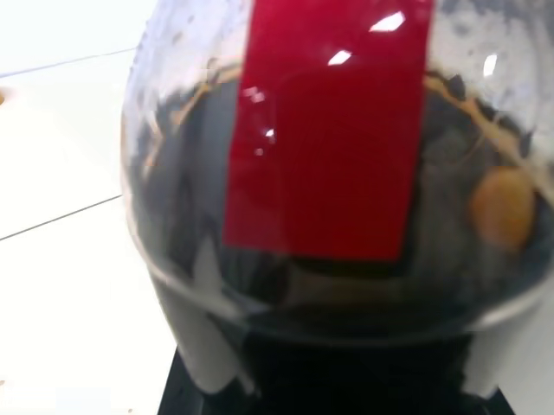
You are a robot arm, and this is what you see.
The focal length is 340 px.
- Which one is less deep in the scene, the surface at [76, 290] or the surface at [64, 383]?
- the surface at [64, 383]
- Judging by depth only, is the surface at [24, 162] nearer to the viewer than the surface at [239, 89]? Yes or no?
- no
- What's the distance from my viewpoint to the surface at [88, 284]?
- 19.6 cm
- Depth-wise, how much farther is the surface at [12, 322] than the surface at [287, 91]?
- 6.8 cm
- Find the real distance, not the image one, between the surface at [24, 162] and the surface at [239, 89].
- 28.8 cm
